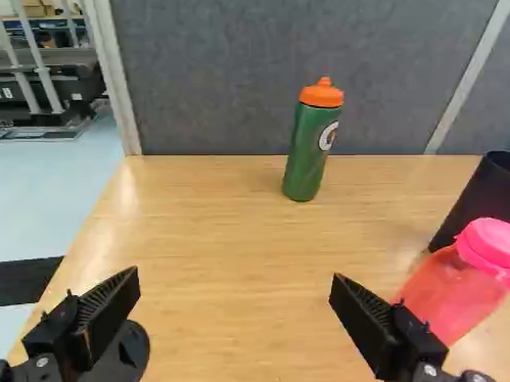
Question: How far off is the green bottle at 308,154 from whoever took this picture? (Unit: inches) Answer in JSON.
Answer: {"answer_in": 17.2}

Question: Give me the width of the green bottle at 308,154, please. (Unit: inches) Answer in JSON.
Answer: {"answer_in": 2.9}

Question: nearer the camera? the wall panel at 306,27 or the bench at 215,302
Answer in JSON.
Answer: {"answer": "bench"}

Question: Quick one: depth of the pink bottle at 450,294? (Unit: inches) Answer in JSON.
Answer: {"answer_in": 8.4}

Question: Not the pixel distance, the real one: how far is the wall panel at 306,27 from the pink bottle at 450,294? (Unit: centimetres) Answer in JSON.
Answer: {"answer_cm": 56.9}

